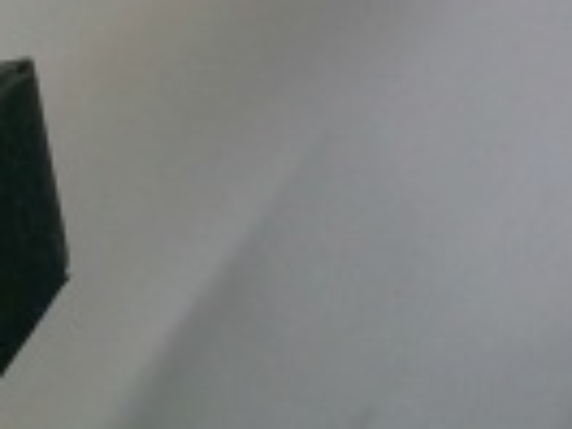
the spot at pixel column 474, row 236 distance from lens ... 0.121 m.
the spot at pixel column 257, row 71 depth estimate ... 0.138 m.
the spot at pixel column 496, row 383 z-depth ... 0.114 m.
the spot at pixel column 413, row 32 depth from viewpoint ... 0.135 m.
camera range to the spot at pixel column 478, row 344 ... 0.116 m.
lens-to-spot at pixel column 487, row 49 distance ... 0.131 m.
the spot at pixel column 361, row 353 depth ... 0.119 m.
